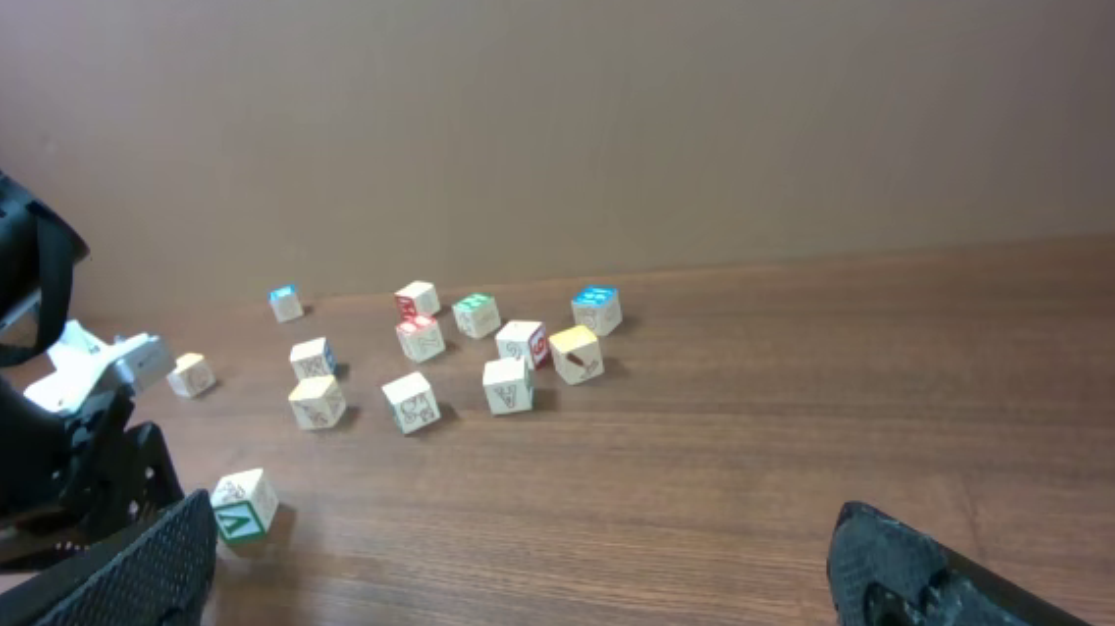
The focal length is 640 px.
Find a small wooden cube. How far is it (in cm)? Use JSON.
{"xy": [576, 342], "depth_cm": 47.1}
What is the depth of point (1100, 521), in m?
0.28
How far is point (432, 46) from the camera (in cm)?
59.0
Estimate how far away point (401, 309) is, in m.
0.63
